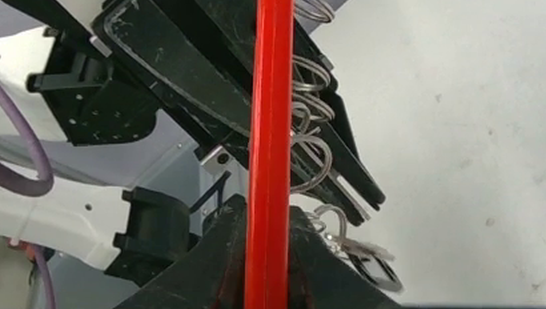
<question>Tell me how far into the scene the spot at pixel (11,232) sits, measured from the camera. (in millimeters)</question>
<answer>approx. 495 mm</answer>
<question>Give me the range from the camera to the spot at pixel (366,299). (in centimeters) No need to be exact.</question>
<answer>approx. 8 cm</answer>
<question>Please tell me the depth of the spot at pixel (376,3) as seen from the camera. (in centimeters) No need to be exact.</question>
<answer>approx. 65 cm</answer>
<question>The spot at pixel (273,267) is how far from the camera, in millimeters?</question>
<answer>approx. 92 mm</answer>
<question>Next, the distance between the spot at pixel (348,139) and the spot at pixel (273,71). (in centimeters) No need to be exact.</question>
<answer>approx. 15 cm</answer>
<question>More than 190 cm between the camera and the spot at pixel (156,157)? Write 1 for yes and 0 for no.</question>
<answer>0</answer>
